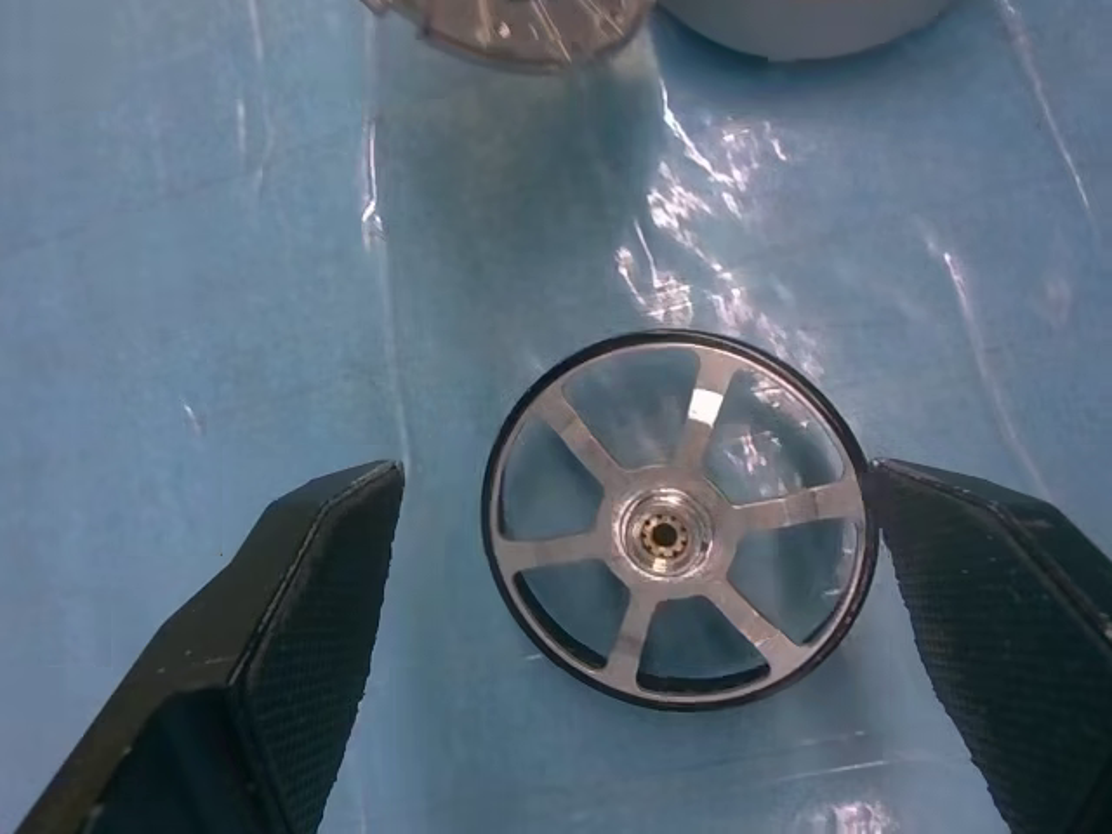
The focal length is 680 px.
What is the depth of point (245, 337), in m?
0.200
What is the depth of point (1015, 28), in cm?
16.7
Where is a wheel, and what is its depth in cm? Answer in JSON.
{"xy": [669, 525], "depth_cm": 14.1}
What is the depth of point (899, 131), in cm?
16.9
